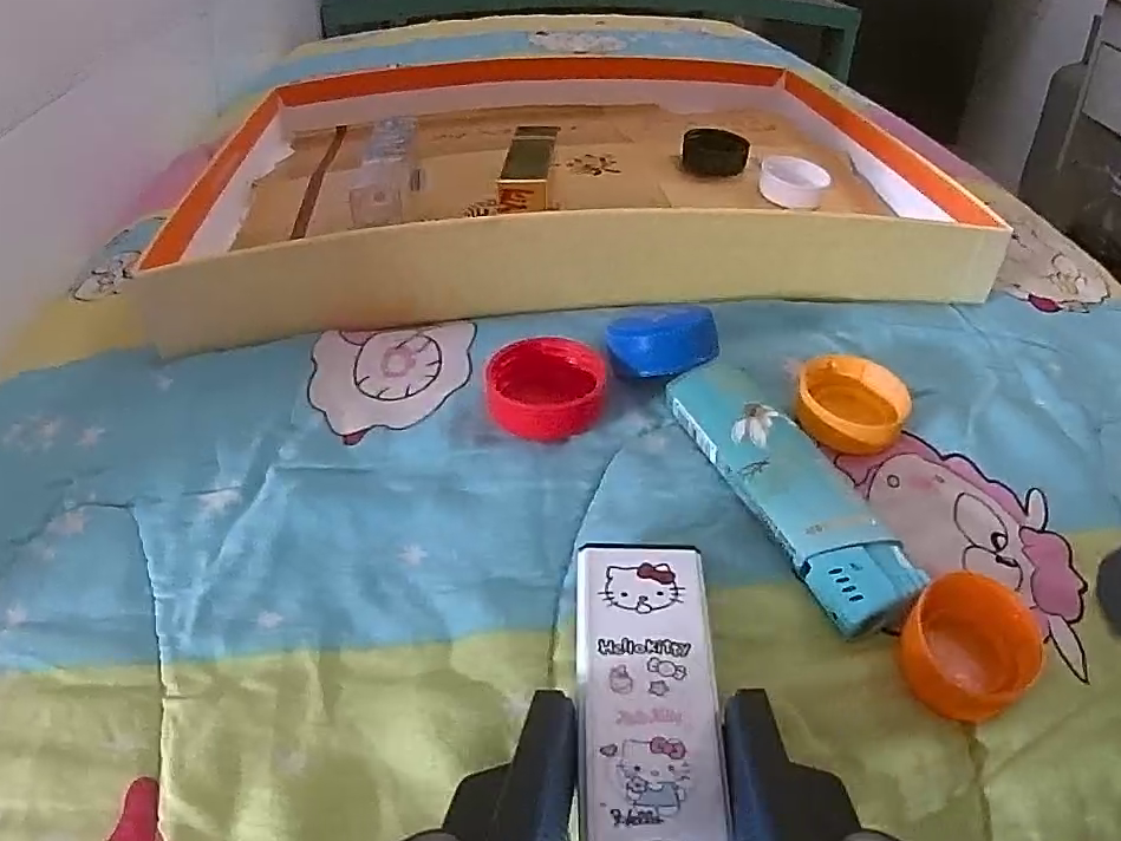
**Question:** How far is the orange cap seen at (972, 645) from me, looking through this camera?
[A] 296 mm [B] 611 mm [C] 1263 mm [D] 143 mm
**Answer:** [D] 143 mm

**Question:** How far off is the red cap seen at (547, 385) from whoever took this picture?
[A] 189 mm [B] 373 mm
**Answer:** [A] 189 mm

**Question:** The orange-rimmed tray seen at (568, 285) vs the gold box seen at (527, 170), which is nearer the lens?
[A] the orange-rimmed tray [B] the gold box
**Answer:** [A] the orange-rimmed tray

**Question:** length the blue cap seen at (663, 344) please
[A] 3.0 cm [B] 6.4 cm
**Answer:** [A] 3.0 cm

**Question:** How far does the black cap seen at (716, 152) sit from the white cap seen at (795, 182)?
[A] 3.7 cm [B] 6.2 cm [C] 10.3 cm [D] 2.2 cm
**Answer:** [A] 3.7 cm

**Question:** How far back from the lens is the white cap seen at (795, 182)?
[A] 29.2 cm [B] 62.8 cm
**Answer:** [A] 29.2 cm

